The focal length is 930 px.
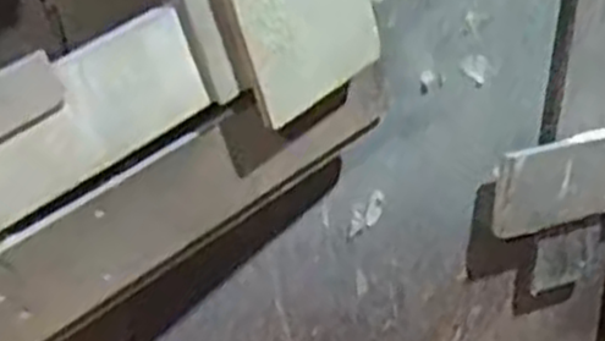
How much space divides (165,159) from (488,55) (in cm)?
40.4

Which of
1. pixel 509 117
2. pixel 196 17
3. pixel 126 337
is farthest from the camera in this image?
pixel 509 117

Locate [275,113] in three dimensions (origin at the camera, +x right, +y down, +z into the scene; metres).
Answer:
(-0.020, -0.044, 0.711)

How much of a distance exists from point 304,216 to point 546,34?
33.0 cm

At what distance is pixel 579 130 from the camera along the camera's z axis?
1.040m

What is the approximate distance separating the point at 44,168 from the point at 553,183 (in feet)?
1.991

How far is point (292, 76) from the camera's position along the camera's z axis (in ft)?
2.311

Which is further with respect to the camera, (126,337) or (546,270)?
(546,270)

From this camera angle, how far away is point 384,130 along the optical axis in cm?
90.8

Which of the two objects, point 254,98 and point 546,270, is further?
point 546,270

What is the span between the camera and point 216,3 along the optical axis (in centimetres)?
65.5

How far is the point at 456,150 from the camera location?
97.8 centimetres

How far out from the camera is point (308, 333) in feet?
3.246

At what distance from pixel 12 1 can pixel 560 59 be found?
581 millimetres

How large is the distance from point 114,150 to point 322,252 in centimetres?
33.3

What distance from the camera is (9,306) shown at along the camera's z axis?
2.109 ft

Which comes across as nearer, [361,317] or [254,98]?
[254,98]

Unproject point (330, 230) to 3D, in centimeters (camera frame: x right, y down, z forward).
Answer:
(2.8, 6.0, 92.6)

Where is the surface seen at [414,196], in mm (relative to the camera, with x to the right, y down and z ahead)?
(118, 27, 970)

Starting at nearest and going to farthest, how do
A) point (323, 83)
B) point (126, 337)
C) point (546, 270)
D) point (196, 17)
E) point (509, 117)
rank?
point (196, 17) < point (323, 83) < point (126, 337) < point (509, 117) < point (546, 270)

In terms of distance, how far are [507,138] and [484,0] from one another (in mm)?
164

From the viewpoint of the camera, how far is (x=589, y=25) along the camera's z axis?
998 millimetres

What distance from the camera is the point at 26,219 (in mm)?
638
